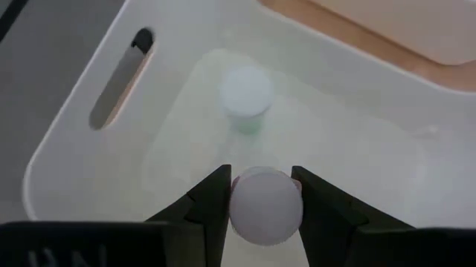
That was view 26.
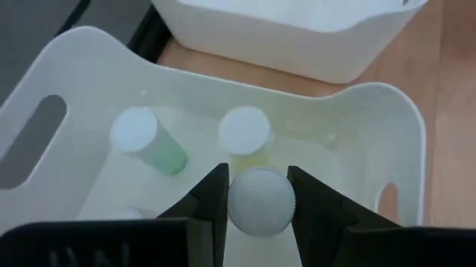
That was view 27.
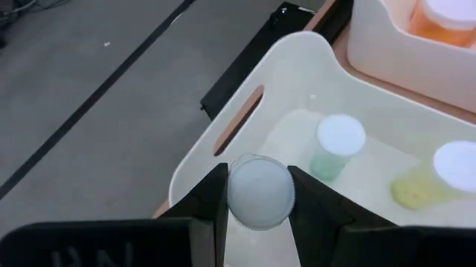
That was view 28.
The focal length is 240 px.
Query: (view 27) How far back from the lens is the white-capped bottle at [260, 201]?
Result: 86mm
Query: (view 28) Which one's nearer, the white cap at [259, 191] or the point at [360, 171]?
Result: the white cap at [259, 191]
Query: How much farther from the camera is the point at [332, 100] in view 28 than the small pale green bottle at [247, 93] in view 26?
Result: 80mm
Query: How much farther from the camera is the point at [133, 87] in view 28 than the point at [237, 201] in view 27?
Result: 1357mm
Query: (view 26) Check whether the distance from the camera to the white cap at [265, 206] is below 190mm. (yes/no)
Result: yes
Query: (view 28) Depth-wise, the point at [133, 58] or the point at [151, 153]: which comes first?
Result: the point at [151, 153]
